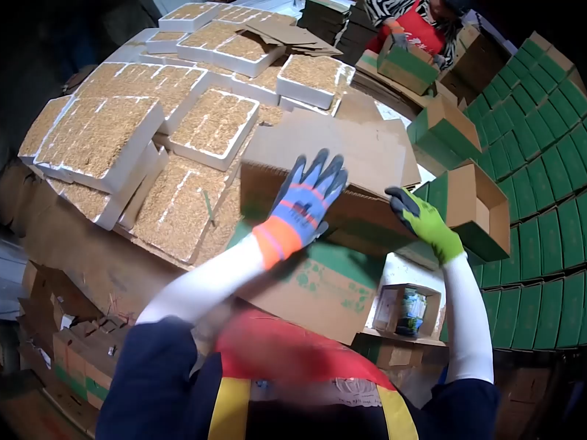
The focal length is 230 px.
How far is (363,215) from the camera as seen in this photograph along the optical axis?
47.2cm

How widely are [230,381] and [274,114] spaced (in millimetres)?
724

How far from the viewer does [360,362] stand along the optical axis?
229mm

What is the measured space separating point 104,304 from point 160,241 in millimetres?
1182

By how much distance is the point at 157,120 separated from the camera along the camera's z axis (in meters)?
0.425

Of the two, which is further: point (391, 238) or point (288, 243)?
point (391, 238)

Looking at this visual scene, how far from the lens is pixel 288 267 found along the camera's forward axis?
58.7cm

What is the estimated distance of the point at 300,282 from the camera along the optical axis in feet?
1.897

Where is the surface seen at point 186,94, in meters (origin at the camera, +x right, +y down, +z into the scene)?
(-0.290, -0.349, 0.498)

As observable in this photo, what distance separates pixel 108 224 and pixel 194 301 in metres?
0.339

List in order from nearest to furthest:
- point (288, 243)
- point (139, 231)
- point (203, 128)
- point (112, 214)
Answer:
point (288, 243), point (112, 214), point (139, 231), point (203, 128)

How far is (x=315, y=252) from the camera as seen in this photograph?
0.611 metres

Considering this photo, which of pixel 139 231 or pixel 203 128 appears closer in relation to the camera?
pixel 139 231

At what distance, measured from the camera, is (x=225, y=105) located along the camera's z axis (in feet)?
1.932

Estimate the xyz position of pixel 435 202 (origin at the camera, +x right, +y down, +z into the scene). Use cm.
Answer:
(39.5, -5.0, 53.6)

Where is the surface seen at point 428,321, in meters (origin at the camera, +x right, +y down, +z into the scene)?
(0.427, 0.318, 0.562)

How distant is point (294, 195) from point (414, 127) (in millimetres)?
800

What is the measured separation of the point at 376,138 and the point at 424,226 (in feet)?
1.288

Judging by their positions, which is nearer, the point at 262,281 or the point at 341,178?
the point at 341,178

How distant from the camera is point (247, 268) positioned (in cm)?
31.3

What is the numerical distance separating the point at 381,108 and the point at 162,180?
0.978 metres

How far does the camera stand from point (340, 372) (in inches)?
8.21

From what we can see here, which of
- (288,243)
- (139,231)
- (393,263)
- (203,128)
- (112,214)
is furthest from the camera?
(393,263)
